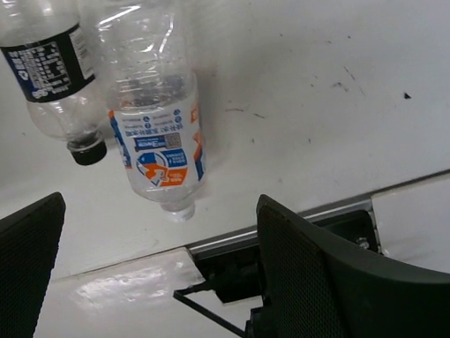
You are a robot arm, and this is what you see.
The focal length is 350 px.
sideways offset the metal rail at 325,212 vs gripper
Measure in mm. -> 165 right
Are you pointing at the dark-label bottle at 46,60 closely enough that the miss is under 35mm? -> No.
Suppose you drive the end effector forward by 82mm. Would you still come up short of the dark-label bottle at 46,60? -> Yes.
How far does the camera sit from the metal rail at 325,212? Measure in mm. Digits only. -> 364
